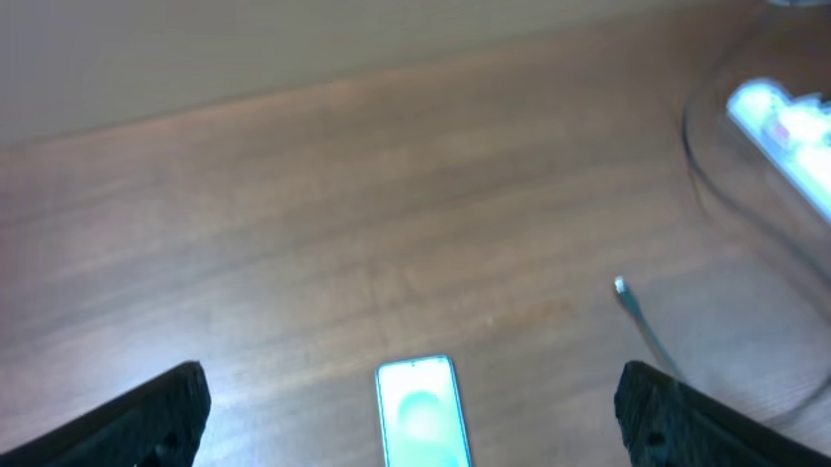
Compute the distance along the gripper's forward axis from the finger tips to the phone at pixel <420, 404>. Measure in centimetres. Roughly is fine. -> 20
